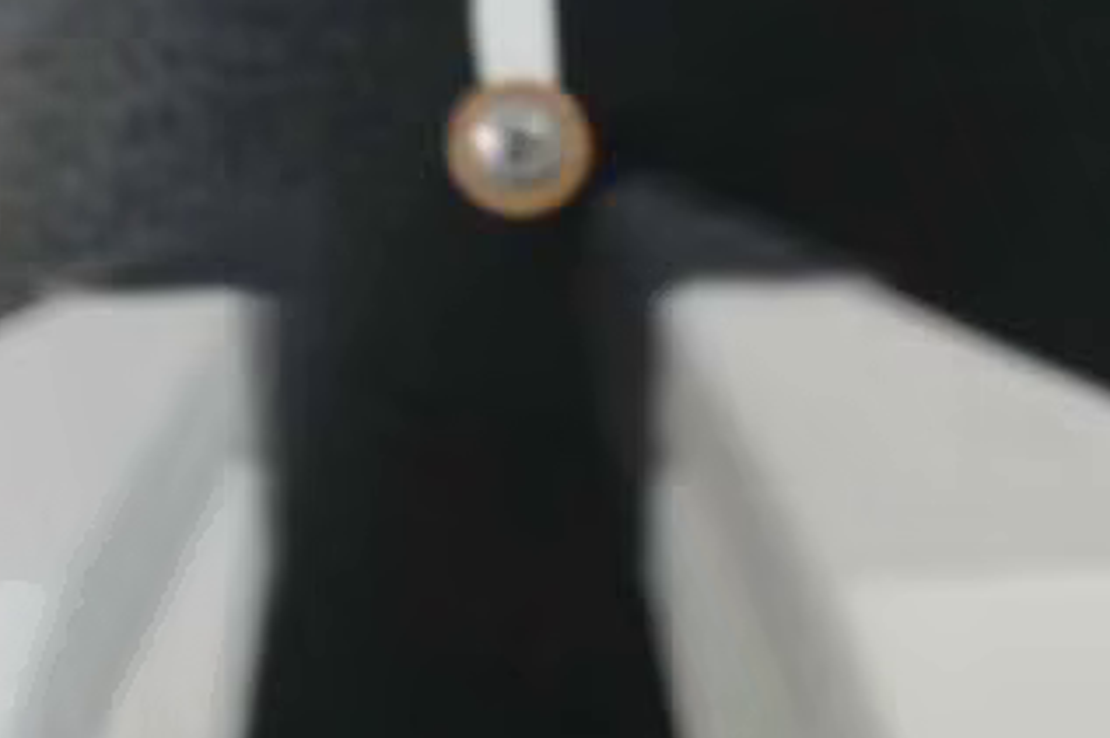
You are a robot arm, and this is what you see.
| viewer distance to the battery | 9in |
